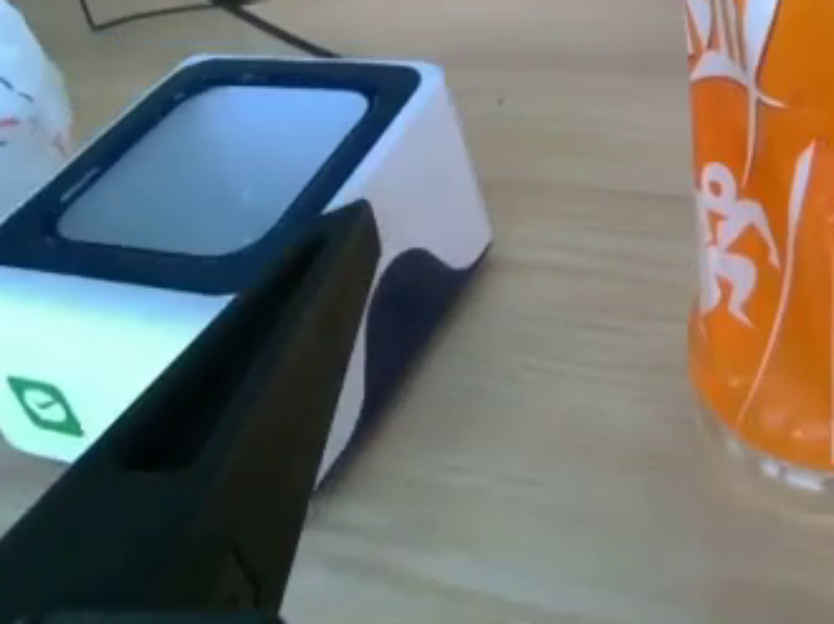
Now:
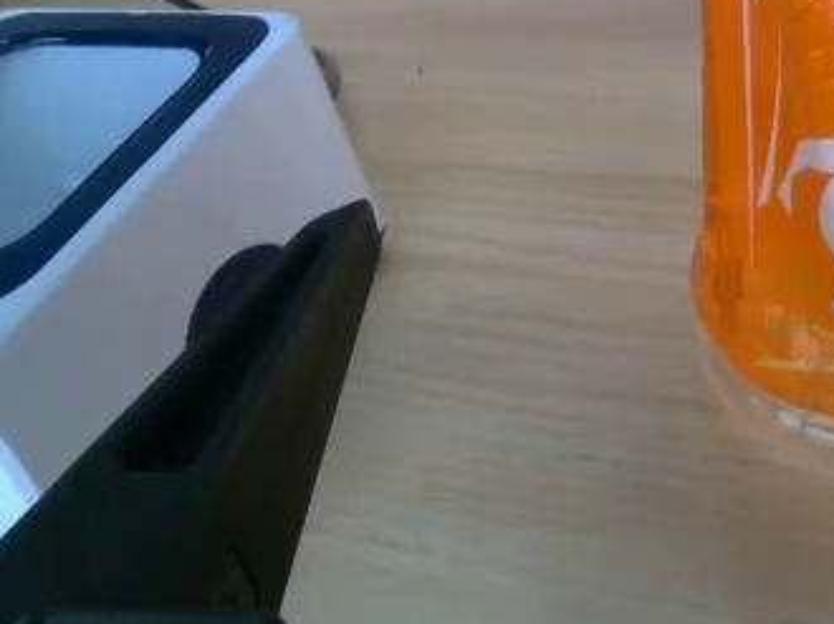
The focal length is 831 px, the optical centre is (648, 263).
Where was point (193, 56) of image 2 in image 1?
[362, 100]
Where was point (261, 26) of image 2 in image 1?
[415, 75]
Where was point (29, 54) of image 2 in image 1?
[219, 94]
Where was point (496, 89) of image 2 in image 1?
[570, 120]
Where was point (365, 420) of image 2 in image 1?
[490, 392]
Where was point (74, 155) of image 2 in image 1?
[269, 177]
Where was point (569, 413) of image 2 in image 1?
[656, 388]
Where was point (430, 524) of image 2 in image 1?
[552, 470]
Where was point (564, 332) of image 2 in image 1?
[647, 325]
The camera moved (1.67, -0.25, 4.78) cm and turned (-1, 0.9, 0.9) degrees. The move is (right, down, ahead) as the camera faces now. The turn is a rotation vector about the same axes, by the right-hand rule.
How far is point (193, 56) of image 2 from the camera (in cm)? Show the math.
Match in image 1: (362, 100)
Lens distortion: small
With the camera's turn undone = (362, 100) rotated by (1, -0.9, -0.9) degrees = (344, 89)
Disparity in x = 344 − 193 = 151 px
Pixels from centre = 344 − 648 = -304 px
Depth = (focal length × move right − pixels from centre × move ahead) ÷ disparity = (831 × 1.67 − (-304) × 4.78) ÷ 151 = (1387.77 − (-1453.12)) ÷ 151 = 2840.89 ÷ 151 = 18.8 cm
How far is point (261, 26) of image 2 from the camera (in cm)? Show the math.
Match in image 1: (415, 75)
Lens distortion: small
With the camera's turn undone = (415, 75) rotated by (1, -0.9, -0.9) degrees = (397, 63)
Disparity in x = 397 − 261 = 136 px
Pixels from centre = 397 − 648 = -251 px
Depth = (focal length × move right − pixels from centre × move ahead) ÷ disparity = (831 × 1.67 − (-251) × 4.78) ÷ 136 = (1387.77 − (-1199.78)) ÷ 136 = 2587.55 ÷ 136 = 19.0 cm
